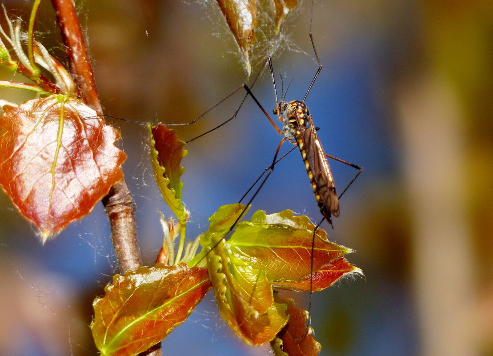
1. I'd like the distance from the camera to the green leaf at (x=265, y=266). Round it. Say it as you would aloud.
Six centimetres.
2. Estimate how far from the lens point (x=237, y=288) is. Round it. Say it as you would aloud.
Six centimetres.
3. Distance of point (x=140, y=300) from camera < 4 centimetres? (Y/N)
N.
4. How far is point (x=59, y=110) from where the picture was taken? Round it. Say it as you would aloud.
Six centimetres.
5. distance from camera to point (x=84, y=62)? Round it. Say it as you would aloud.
Six centimetres.
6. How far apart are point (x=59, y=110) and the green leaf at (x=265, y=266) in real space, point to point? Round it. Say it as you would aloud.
Three centimetres.
